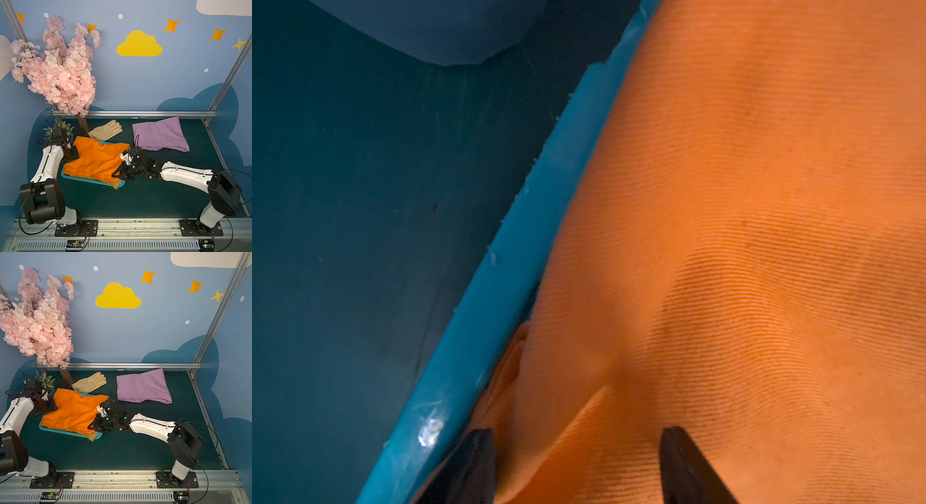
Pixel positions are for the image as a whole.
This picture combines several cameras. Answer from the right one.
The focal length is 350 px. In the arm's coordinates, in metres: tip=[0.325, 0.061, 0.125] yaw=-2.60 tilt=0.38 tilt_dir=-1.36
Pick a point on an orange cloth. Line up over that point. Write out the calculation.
Orange cloth: at (847, 167)
Where the gripper would land: (579, 414)
Offset right in the image ~ 0.071 m
Offset up in the image ~ 0.064 m
Image right, in the arm's axes = (cos(yaw), sin(yaw)) = (cos(-2.60), sin(-2.60)) = (-0.857, -0.516)
Image up, in the arm's axes = (-sin(yaw), cos(yaw)) = (0.516, -0.857)
Move = offset right * image right + offset up * image up = 0.071 * (-0.857, -0.516) + 0.064 * (0.516, -0.857) = (-0.028, -0.091) m
Target = tip + move = (0.325, 0.061) + (-0.028, -0.091) = (0.297, -0.030) m
Length of the move = sqrt((-0.028)**2 + (-0.091)**2) = 0.095 m
Already lined up (within 0.02 m)? 0.095 >= 0.02, so no
